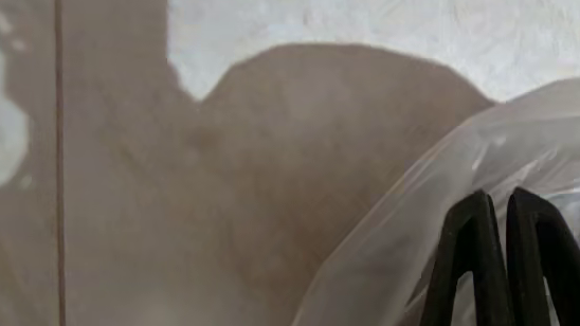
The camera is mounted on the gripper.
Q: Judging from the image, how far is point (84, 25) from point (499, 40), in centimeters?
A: ~23.3 centimeters
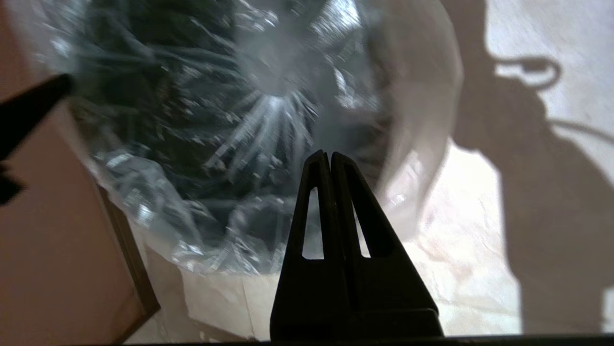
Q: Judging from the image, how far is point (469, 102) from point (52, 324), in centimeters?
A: ~85.2 centimeters
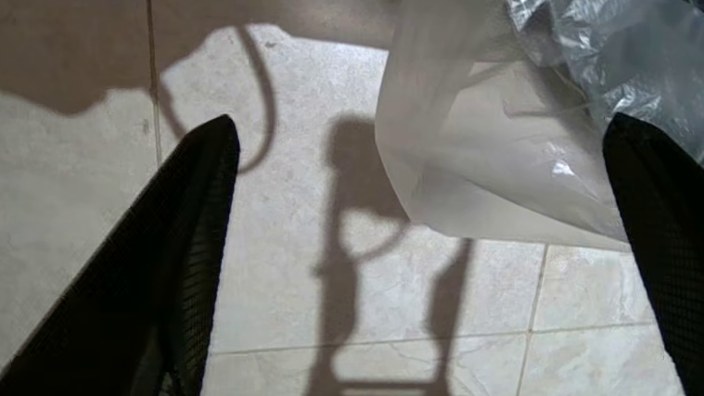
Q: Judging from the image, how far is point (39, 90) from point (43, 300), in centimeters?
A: ~16.0 centimeters
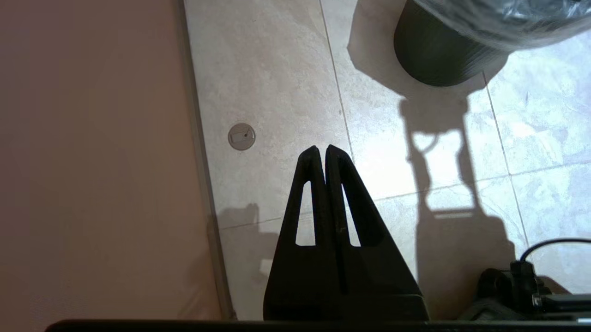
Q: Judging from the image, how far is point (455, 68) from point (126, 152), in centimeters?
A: ~54.8 centimeters
